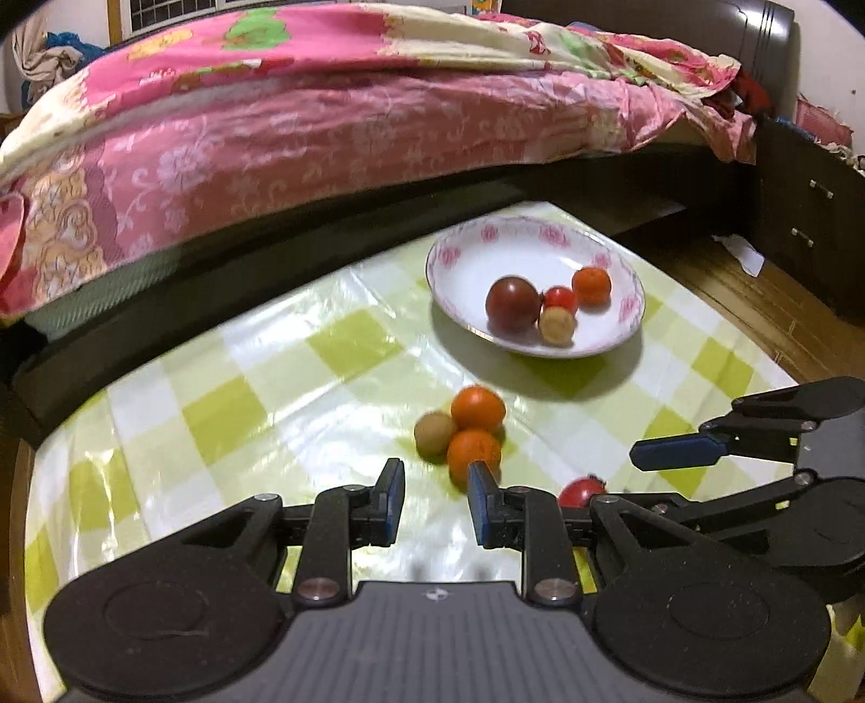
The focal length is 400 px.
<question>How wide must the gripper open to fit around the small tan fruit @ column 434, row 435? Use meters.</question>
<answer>The small tan fruit @ column 434, row 435 is roughly 0.022 m across.</answer>
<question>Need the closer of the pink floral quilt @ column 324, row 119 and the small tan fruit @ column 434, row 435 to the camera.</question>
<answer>Of the pink floral quilt @ column 324, row 119 and the small tan fruit @ column 434, row 435, nearest the camera position is the small tan fruit.</answer>
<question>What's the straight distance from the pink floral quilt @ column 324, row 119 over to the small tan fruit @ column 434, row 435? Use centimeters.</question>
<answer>distance from the pink floral quilt @ column 324, row 119 to the small tan fruit @ column 434, row 435 is roughly 26.8 cm</answer>
